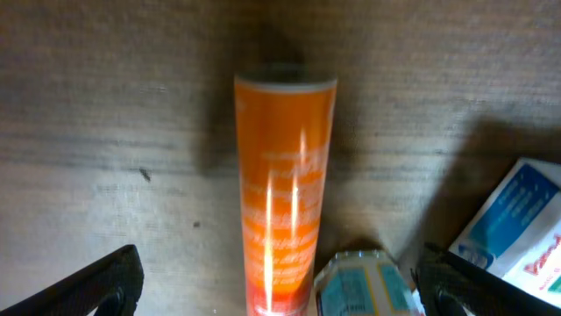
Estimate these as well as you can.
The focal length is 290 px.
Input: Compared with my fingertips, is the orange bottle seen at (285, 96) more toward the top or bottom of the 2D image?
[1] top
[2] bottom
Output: [1] top
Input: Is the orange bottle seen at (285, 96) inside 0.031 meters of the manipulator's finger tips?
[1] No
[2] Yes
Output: [1] No
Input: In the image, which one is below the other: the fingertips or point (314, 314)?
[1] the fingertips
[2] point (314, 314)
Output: [2] point (314, 314)
